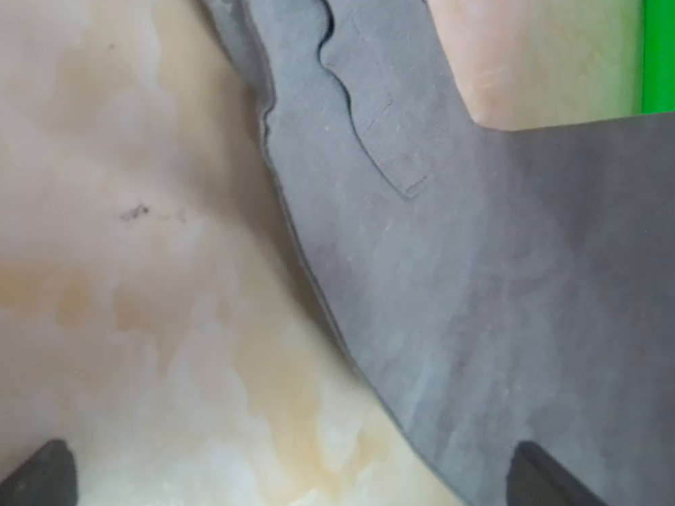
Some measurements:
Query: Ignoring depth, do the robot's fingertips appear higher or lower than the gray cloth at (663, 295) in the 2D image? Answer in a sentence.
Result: In the 2D image, the robot's fingertips appear lower than the gray cloth at (663, 295).
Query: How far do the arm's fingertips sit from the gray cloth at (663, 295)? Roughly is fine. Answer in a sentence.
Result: The straight-line distance between the gripper tips and the gray cloth is 158mm.
